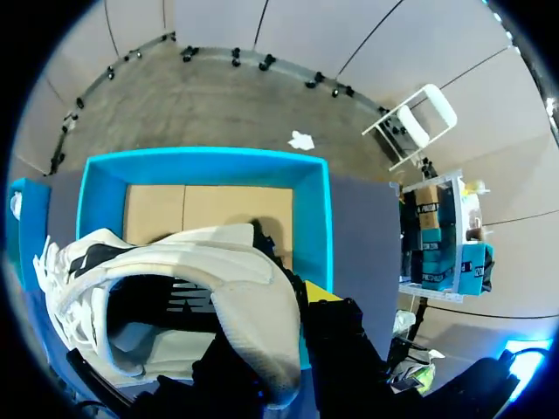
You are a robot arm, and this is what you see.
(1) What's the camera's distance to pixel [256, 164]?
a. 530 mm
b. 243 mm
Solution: b
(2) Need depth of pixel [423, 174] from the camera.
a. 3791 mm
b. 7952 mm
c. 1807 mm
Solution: c
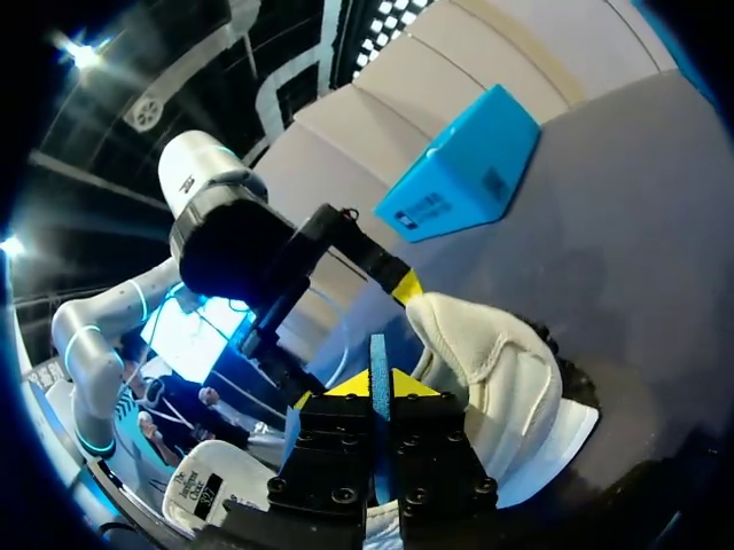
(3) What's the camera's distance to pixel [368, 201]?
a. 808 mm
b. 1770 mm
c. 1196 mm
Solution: b
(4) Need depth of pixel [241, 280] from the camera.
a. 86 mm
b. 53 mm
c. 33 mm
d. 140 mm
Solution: d
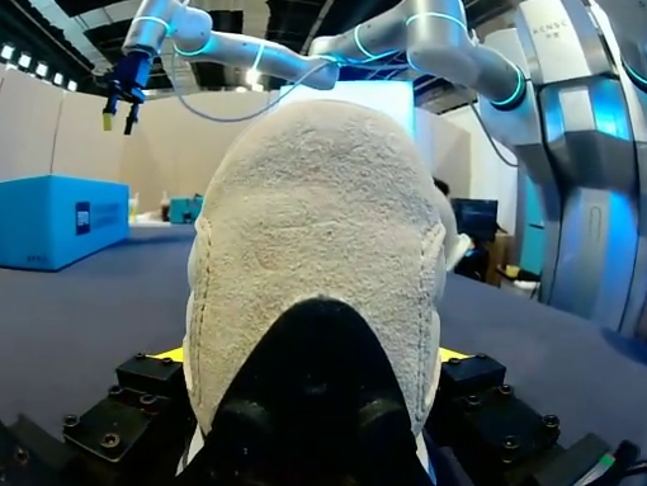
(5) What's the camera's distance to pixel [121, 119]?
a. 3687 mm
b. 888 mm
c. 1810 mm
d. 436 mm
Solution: c
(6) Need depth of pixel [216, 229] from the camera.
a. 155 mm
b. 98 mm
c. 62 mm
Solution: c
